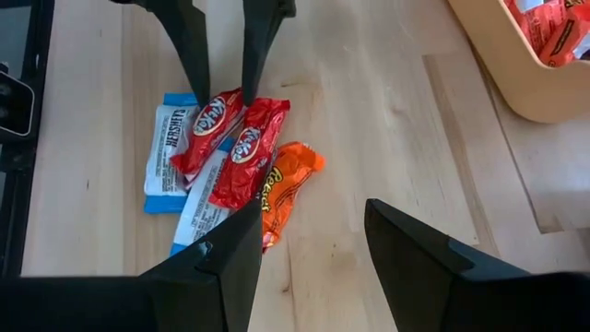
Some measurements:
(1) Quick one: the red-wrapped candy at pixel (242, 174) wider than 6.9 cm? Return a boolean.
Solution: False
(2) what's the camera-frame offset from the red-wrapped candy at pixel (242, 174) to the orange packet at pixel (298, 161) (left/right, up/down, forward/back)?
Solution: Right: 3.7 cm / up: 0.9 cm / forward: 0.3 cm.
